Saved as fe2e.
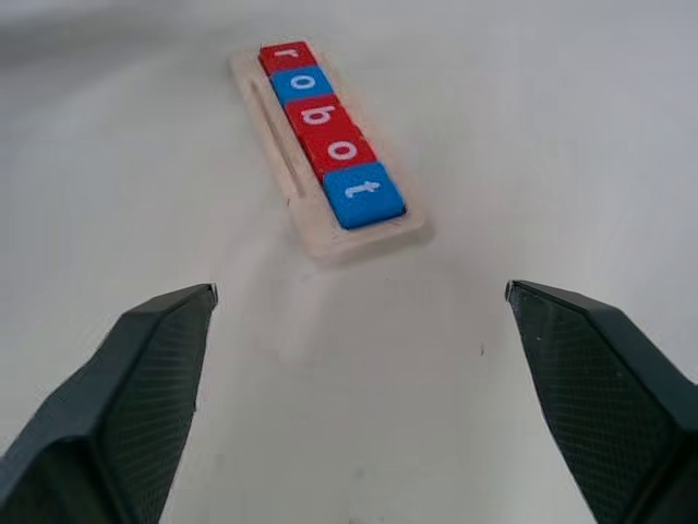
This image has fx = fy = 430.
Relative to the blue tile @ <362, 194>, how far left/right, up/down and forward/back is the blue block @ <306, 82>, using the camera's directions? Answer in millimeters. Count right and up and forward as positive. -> [-29, 71, 49]
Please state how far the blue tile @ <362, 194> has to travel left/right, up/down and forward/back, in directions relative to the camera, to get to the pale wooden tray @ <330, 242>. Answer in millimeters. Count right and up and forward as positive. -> [-14, -22, -8]
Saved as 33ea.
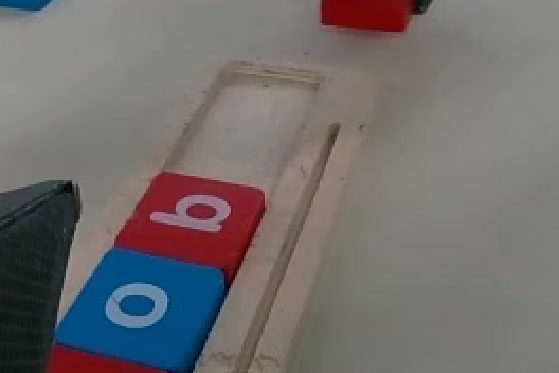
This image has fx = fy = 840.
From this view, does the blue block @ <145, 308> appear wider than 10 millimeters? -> yes
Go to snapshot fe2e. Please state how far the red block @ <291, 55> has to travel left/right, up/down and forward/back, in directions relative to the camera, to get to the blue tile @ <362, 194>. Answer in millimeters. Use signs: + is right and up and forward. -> [40, -95, -66]
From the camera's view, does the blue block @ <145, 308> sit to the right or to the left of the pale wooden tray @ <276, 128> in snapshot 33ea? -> left
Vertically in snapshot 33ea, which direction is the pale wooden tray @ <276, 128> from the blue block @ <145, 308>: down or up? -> up
